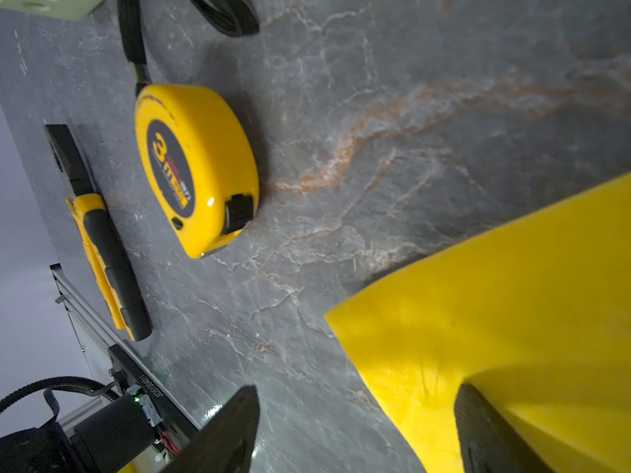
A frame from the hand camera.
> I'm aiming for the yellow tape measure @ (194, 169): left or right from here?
left
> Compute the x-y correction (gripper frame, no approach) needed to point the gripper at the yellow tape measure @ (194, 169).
left 0.055 m, then up 0.065 m
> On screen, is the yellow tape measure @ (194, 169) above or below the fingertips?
above
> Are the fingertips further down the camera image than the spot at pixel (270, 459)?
no
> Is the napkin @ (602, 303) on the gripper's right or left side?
right
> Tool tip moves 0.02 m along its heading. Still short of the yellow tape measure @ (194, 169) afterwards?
yes
